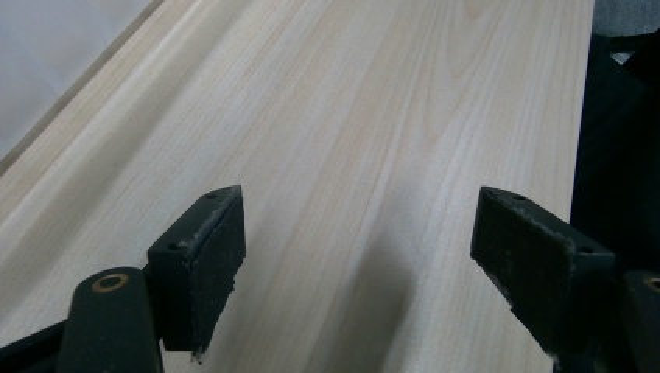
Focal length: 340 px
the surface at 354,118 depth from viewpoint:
14.1cm
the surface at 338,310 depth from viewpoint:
11.4cm
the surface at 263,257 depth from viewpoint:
11.6cm
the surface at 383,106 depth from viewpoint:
14.6cm
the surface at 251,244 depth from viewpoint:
11.7cm
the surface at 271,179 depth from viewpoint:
12.6cm
